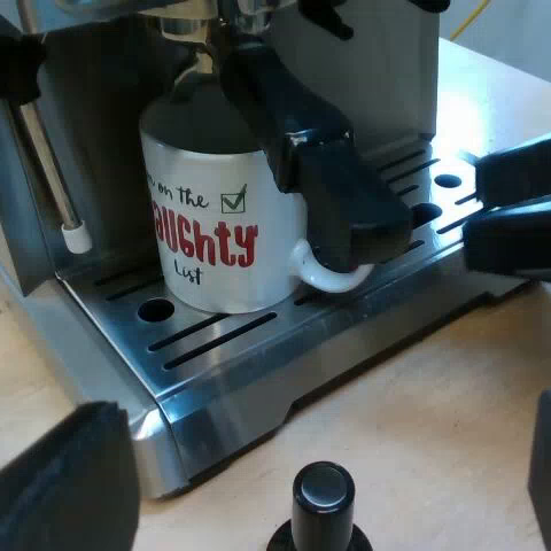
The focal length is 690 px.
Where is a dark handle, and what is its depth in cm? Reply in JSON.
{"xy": [361, 224], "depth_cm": 19.1}
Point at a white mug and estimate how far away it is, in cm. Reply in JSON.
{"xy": [235, 249], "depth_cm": 33.4}
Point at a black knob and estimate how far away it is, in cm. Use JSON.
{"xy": [321, 522], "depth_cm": 26.5}
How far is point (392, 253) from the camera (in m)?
0.200
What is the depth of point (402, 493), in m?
0.348
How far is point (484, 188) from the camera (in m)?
0.346
